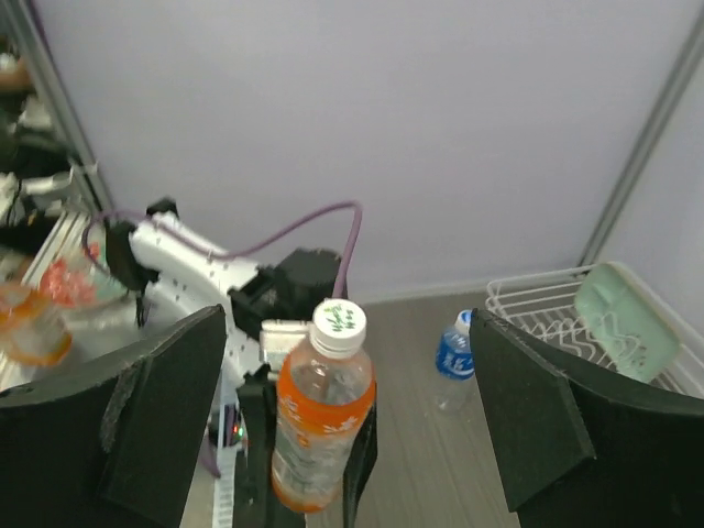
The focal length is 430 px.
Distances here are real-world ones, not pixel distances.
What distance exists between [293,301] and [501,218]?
648 millimetres

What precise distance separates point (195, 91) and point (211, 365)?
632 millimetres

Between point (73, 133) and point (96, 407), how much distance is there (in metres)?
0.723

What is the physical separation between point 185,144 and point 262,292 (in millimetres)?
367

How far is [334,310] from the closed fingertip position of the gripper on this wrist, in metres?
0.091

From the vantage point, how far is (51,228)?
118.2 centimetres

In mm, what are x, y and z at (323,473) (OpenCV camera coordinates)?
(-21, 150, 307)

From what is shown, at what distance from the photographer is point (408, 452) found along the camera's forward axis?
682mm

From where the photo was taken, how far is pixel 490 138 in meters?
0.792

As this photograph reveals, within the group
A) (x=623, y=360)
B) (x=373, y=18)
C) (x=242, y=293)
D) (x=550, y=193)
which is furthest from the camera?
(x=550, y=193)

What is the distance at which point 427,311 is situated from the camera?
0.904 m

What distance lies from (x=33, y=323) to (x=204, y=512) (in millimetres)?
429

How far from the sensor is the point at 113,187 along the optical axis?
737 millimetres

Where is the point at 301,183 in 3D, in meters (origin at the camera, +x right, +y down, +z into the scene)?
(-0.095, -0.148, 0.794)

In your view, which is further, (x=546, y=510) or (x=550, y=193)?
(x=550, y=193)

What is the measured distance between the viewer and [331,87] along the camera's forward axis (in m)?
0.686

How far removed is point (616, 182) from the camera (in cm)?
90.8

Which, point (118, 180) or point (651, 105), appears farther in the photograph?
point (651, 105)

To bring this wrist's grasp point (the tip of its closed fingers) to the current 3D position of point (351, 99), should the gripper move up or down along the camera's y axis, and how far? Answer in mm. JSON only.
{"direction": "up", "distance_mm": 287}

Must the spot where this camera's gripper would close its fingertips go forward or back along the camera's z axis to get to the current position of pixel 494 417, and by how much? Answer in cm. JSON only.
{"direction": "back", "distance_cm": 2.8}

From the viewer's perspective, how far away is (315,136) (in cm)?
73.8

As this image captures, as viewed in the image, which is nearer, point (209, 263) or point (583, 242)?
point (209, 263)

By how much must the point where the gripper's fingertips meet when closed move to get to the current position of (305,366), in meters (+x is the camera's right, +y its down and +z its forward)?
(-0.026, 0.043, 0.104)

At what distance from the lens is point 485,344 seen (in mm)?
128

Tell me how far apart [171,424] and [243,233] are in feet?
2.518

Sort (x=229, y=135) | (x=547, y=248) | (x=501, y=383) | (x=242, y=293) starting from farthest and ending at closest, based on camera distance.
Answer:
(x=547, y=248), (x=229, y=135), (x=242, y=293), (x=501, y=383)

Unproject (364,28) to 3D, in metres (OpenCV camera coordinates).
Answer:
(0.016, -0.350, 0.636)
